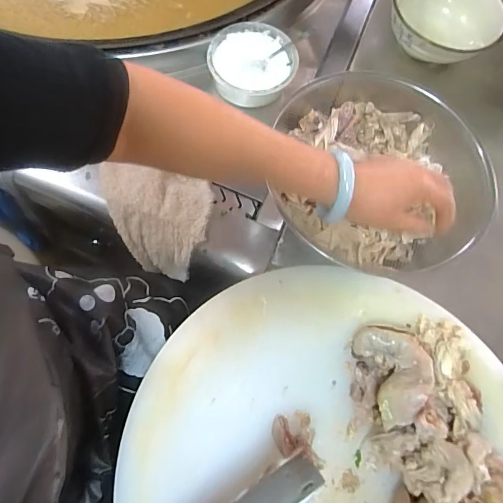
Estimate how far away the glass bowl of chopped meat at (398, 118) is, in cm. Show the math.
Opposite edges: (274, 195), (498, 195)
Actual size ≈ 28.8 cm
Size in the image = 498 − 274 = 224 px
Focal length ≈ 410 px
Distance from the camera = focal length × actual size / size in the image = 410 × 28.8 / 224 = 52.7 cm
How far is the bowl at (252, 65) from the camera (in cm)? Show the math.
Opposite edges: (207, 65), (298, 65)
Actual size ≈ 14.6 cm
Size in the image = 298 − 207 = 91 px
Distance from the camera = focal length × actual size / size in the image = 410 × 14.6 / 91 = 65.8 cm
